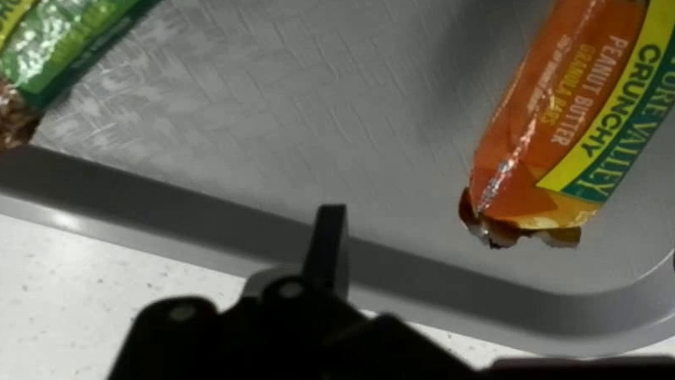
Operator: Checking: how far is the spot at pixel 445,310 from my camera right now? Reply in plain English.
Robot: 23.2 centimetres, roughly.
Operator: Tell me if the spot at pixel 444,80 is farther away than the spot at pixel 197,197.
Robot: No.
Operator: How far is the spot at pixel 391,298 from me, looking through this camera? Reply in plain English.
Robot: Close to 22.9 centimetres.
Operator: What's the depth to the spot at pixel 217,287? Reply in plain English.
Robot: It's roughly 26.0 centimetres from the lens.
Operator: Work out how far the spot at pixel 119,65 is from the camera's viewpoint. Reply in plain English.
Robot: Close to 20.0 centimetres.
Operator: How far back from the lens is the spot at pixel 289,143? Reply in plain English.
Robot: 21.1 centimetres, roughly.
